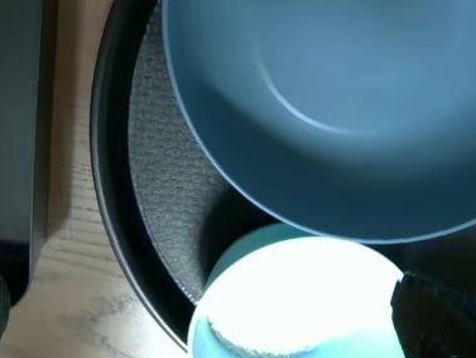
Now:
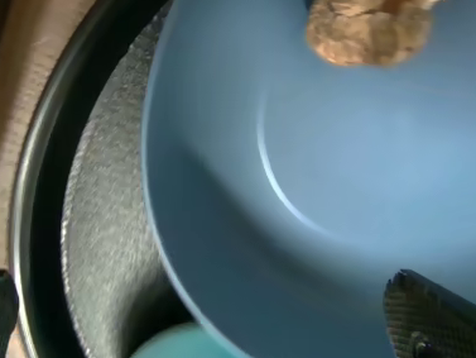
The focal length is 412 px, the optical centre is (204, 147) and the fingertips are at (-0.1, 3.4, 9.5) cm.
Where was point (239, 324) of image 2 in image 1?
[281, 201]
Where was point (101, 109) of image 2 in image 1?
[138, 79]
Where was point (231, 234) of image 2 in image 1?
[258, 146]
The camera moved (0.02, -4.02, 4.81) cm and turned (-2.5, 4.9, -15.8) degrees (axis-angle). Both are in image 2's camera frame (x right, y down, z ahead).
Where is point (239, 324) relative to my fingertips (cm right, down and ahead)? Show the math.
In image 1: (281, 201)
Lens distortion: small
With the camera's turn undone = (281, 201) rotated by (2.5, -4.9, 15.8) degrees = (230, 196)
Parallax in y = 196 - 324 = -128 px
Pixels from centre = 196 - 147 = 49 px
Depth = (focal length · move down - pixels from centre · move ahead) / parallax = (412 · (-4.02) - 49 · 4.81) / (-128) = (-1656.24 - 235.69) / (-128) = -1891.93 / (-128) = 14.8 cm
Right of the camera = (x - centre x) · depth / focal length = (239 - 204) · 14.8 / 412 = 1.3 cm
Down from the camera = (y - centre y) · depth / focal length = (324 - 147) · 14.8 / 412 = 6.4 cm
Offset = (right, down, depth) - fingertips = (1.3, 6.4, 14.8) - (-0.1, 3.4, 9.5) = (1.4, 3.0, 5.3) cm
Would the fingertips close on that exact spot? no
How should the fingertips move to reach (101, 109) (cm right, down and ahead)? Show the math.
In image 1: (138, 79)
Lens distortion: small
With the camera's turn undone = (138, 79) rotated by (2.5, -4.9, 15.8) degrees = (125, 39)
Parallax in y = 39 - 109 = -70 px
Pixels from centre = 39 - 147 = -108 px
Depth = (focal length · move down - pixels from centre · move ahead) / parallax = (412 · (-4.02) - (-108) · 4.81) / (-70) = (-1656.24 - (-519.48)) / (-70) = -1136.76 / (-70) = 16.2 cm
Right of the camera = (x - centre x) · depth / focal length = (101 - 204) · 16.2 / 412 = -4.0 cm
Down from the camera = (y - centre y) · depth / focal length = (109 - 147) · 16.2 / 412 = -1.5 cm
Offset = (right, down, depth) - fingertips = (-4.0, -1.5, 16.2) - (-0.1, 3.4, 9.5) = (-3.9, -4.9, 6.7) cm
Would the fingertips close on that exact spot? no
